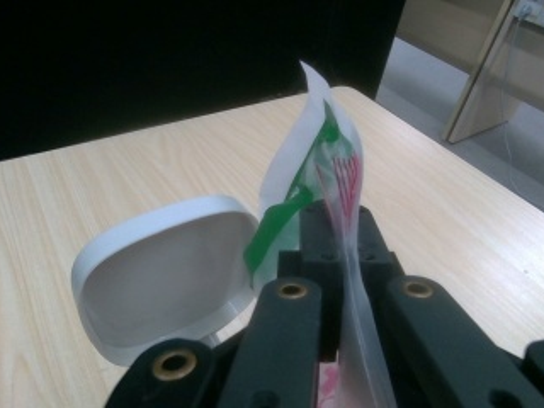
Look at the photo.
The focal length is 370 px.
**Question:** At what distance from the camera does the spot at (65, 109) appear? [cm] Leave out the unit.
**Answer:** 82.4

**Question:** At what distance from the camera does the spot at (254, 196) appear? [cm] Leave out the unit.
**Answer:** 40.9

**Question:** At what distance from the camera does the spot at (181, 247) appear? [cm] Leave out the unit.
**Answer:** 14.0

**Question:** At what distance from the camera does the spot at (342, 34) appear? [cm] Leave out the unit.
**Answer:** 124.8

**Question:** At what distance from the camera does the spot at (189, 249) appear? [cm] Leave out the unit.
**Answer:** 14.3

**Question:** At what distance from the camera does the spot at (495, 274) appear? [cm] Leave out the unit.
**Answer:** 35.7

